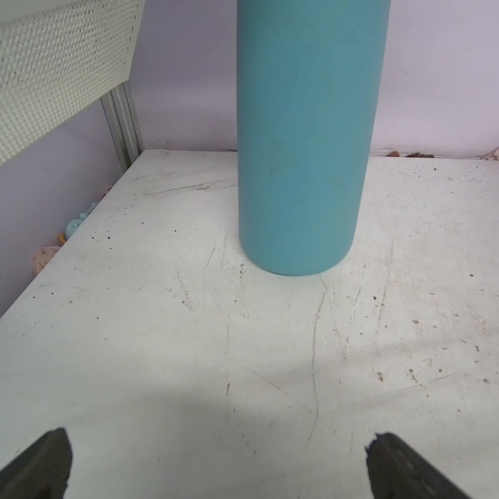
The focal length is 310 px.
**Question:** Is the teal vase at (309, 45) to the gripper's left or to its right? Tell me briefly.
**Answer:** Should be right.

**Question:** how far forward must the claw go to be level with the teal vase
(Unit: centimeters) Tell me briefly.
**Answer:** About 12.5 centimetres along the axis.

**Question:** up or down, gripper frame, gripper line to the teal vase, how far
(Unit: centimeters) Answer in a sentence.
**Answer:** Move 11.3 centimetres up.

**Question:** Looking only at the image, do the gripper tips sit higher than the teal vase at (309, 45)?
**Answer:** No.

